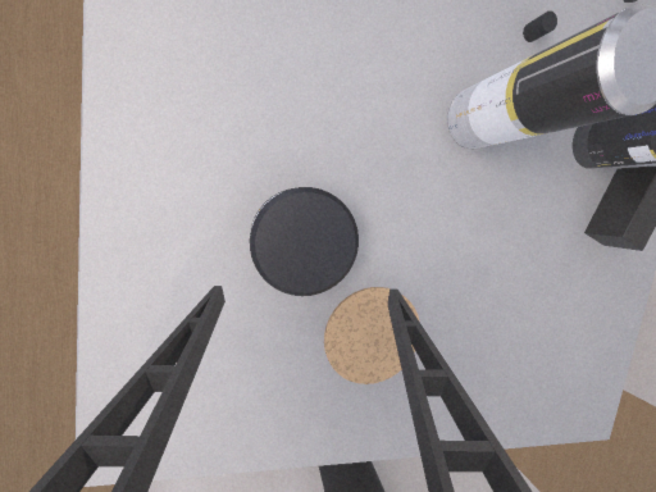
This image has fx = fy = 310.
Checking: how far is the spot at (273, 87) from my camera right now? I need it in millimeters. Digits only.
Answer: 241
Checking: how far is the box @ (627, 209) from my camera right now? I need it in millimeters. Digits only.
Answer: 308
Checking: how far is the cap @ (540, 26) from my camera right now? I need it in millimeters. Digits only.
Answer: 267
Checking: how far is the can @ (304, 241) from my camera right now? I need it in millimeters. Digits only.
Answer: 231
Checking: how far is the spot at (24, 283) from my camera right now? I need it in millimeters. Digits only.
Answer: 1035
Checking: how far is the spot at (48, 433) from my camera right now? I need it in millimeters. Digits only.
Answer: 1127
